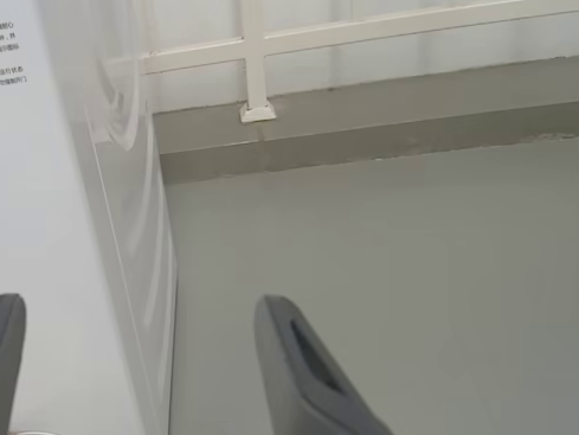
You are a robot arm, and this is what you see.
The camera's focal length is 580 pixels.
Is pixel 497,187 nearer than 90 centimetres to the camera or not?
No.
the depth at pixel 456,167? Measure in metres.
1.245 metres from the camera.
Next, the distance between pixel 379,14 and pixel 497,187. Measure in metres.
0.455 metres or so.
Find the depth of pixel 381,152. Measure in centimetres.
Looks like 129.2 centimetres.
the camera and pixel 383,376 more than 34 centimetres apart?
Yes.
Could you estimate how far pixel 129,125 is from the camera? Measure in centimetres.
I'd estimate 59.5 centimetres.
